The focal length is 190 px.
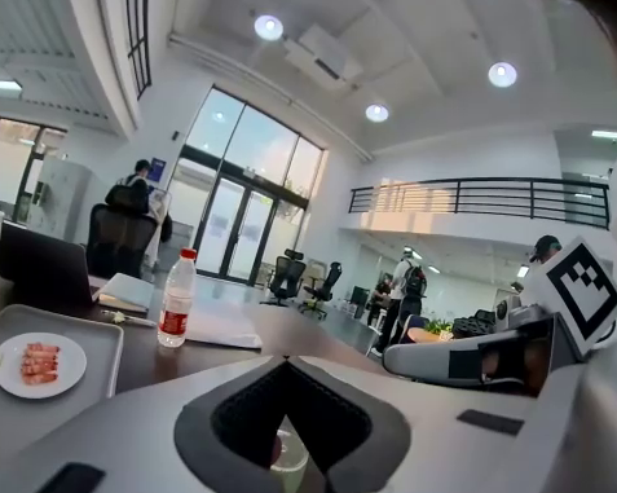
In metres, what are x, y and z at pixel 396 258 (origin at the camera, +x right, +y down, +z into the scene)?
(2.670, 0.329, 5.769)

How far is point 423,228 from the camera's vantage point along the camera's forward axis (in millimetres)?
3997

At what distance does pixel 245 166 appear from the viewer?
4.202 metres

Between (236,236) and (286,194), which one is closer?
(236,236)

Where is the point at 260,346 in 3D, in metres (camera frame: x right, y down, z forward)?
(-0.127, 0.274, 0.484)

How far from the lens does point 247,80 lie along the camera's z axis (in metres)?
3.602

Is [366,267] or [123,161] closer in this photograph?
[123,161]

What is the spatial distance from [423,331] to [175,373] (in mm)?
1764

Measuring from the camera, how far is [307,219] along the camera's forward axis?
510.2cm

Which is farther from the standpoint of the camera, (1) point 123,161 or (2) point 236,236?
(2) point 236,236

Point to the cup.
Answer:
(286, 454)

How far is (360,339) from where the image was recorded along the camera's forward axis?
10.757ft

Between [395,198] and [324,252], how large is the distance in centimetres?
231.1

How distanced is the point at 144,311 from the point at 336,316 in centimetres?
444.4

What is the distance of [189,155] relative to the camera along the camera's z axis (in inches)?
134.58

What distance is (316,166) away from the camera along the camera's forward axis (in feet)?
17.634

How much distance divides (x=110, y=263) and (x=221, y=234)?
318.2 centimetres

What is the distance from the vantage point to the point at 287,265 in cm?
310.6
